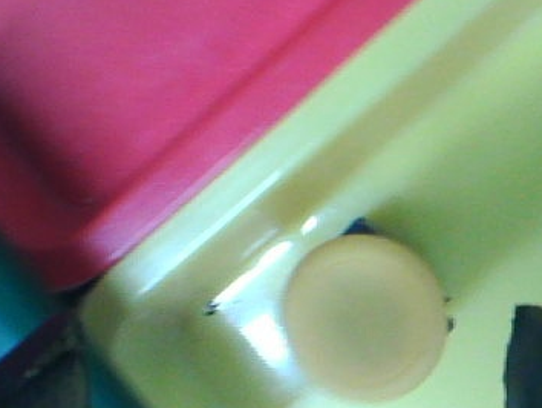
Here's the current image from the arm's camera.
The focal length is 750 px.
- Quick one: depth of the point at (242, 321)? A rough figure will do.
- 25 cm.
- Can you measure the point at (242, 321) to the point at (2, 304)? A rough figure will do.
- 8 cm.
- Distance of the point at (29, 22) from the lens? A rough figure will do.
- 26 cm.
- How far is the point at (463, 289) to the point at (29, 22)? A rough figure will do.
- 17 cm.
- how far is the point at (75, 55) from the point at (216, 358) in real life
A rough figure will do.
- 11 cm.
